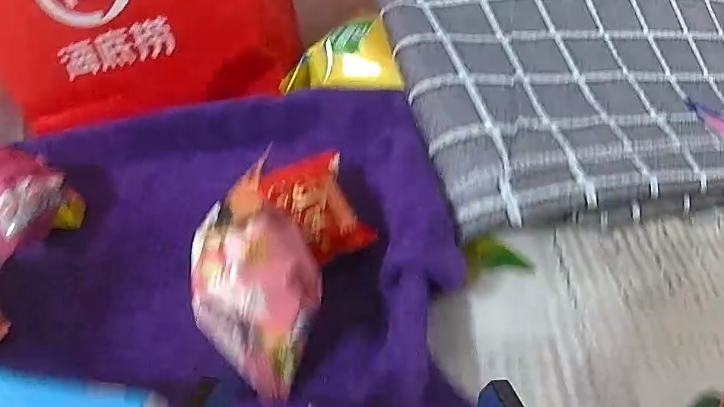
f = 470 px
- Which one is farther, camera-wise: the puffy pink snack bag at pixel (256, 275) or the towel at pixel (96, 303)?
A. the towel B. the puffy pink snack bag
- A.
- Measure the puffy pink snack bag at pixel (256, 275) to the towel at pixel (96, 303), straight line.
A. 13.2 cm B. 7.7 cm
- A.
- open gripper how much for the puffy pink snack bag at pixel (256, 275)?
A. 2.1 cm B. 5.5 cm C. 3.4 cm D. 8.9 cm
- B.
